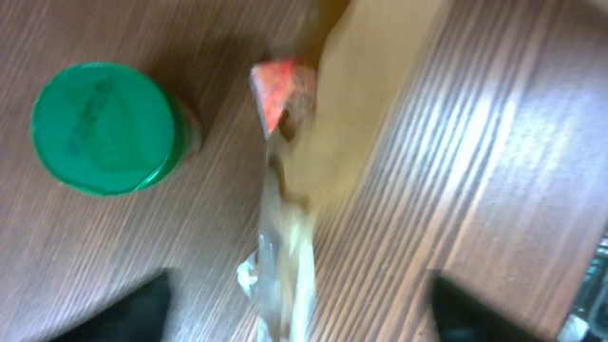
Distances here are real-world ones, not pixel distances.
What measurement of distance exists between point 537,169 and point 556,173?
21 mm

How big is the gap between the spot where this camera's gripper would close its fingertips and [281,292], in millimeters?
172

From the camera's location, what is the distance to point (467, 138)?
26.8cm

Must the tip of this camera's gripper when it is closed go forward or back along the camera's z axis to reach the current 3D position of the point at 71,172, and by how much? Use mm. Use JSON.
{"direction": "forward", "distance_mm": 56}

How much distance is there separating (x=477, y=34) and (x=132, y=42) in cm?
27.8

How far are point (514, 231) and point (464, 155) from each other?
0.090 metres

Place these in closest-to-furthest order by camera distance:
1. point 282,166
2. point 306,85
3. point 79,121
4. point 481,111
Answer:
point 79,121 < point 306,85 < point 282,166 < point 481,111

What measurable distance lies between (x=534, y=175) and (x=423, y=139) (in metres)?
0.117

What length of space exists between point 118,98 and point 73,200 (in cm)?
12.4

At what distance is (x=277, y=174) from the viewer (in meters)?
0.247

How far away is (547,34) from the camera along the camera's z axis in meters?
0.272

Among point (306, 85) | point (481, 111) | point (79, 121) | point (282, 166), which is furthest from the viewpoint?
point (481, 111)

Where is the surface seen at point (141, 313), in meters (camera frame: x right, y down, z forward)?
(-0.039, 0.035, 0.074)

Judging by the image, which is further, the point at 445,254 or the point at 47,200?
the point at 445,254

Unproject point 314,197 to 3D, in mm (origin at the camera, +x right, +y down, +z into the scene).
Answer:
(11, 22, 253)

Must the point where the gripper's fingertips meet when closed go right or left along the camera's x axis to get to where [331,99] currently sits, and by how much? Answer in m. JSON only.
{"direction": "right", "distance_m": 0.024}

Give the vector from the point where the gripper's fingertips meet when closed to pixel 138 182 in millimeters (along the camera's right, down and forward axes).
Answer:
(-82, -28, 61)

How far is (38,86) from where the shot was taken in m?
0.216

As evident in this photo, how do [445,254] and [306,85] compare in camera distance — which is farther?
[445,254]

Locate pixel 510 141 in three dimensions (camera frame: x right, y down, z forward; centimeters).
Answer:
(18.9, -2.6, 27.5)

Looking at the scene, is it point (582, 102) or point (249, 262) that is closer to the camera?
point (249, 262)

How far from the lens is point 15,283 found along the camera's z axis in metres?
0.224

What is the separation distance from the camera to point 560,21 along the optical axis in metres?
0.273

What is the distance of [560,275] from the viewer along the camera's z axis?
29.6cm

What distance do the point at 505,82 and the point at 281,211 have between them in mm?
227

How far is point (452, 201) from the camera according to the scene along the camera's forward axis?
10.67 inches

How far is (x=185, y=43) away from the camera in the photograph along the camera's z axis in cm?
22.8
